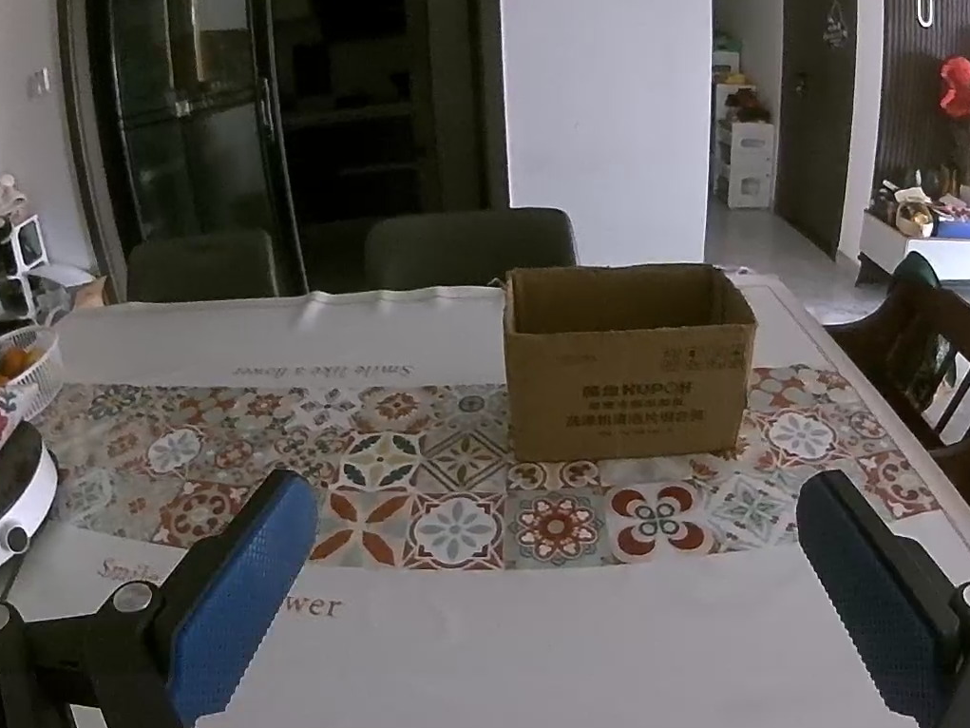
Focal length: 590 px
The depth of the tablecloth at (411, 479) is 55.6 centimeters.
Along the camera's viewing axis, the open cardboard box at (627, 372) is 52.3 centimeters out.
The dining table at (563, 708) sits 33.3 centimeters from the camera.
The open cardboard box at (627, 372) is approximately 22.9 centimeters in width.
